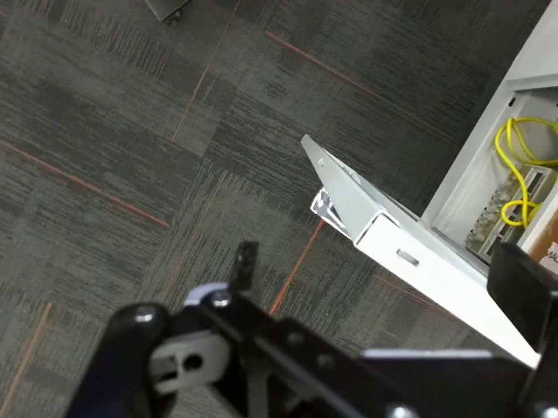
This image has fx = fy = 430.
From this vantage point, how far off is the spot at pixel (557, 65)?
94 cm
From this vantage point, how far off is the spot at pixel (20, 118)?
129 cm
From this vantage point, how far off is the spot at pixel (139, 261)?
141 cm
